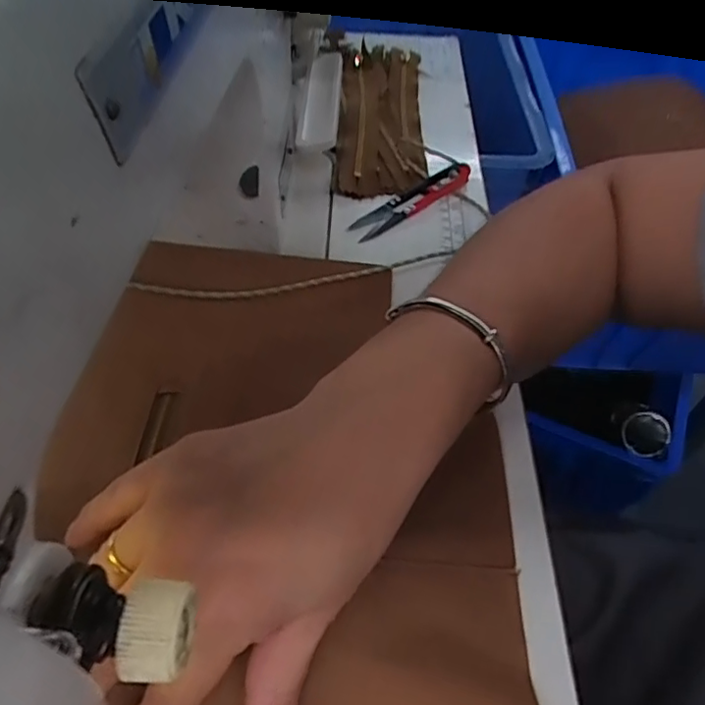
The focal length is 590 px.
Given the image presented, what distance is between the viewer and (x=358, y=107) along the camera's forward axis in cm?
48.1

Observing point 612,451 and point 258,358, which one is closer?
point 258,358

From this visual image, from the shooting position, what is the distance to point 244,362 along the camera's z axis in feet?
1.06

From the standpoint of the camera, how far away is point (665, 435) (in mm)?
769

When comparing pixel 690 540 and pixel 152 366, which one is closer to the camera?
pixel 152 366

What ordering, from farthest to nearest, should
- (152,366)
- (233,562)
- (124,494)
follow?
1. (152,366)
2. (124,494)
3. (233,562)

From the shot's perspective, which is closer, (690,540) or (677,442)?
(690,540)

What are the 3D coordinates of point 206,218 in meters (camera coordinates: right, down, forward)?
(-0.081, -0.074, 0.326)

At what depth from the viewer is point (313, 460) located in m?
0.21

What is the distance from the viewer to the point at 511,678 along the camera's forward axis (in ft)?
0.75

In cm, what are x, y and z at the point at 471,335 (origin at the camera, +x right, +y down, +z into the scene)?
(4.9, -0.7, 24.4)

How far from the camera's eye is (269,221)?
34.8 centimetres

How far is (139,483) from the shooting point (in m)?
0.22

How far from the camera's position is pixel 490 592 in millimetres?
252

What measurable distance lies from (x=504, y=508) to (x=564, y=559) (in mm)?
206

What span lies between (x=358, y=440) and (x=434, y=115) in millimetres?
480

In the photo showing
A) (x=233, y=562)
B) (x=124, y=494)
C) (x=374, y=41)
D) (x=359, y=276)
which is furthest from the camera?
(x=374, y=41)

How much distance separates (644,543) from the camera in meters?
0.46

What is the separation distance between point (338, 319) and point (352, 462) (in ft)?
0.48

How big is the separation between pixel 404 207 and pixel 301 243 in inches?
3.09

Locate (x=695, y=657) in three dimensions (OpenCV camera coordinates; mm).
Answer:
(210, 186, 360)

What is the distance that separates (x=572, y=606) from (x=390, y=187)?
1.055 feet
